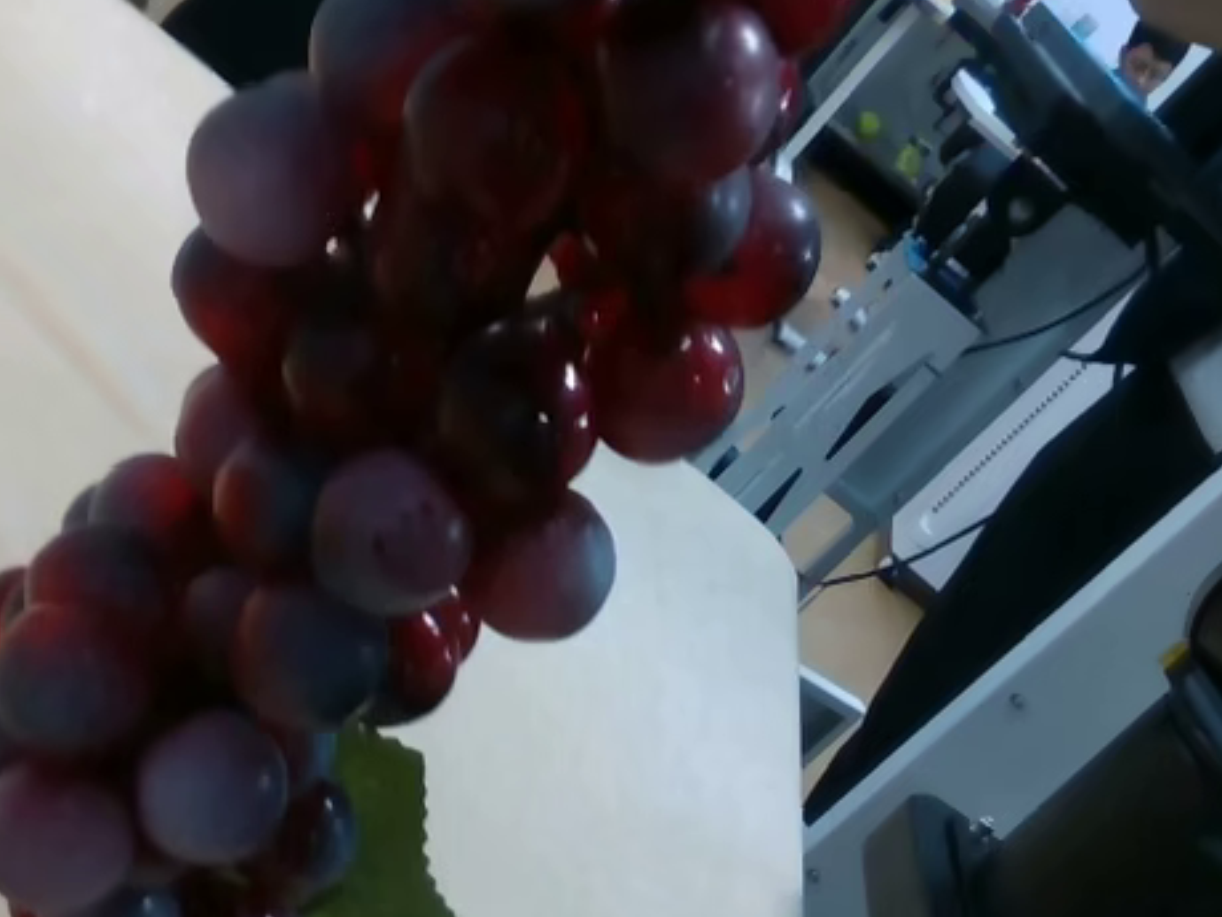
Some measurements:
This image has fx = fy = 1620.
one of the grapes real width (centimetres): 1.7
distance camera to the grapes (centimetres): 16.5
